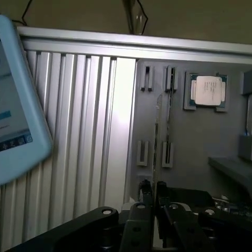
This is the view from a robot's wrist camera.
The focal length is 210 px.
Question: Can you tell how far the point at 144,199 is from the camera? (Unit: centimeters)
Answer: 12.2 cm

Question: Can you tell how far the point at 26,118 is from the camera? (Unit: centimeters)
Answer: 29.4 cm

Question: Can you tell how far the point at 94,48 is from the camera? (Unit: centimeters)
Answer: 32.4 cm

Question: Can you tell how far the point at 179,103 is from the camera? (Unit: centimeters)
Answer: 30.7 cm

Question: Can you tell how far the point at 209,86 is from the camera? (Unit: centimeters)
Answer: 29.1 cm

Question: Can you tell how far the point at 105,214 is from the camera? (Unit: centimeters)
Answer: 9.8 cm

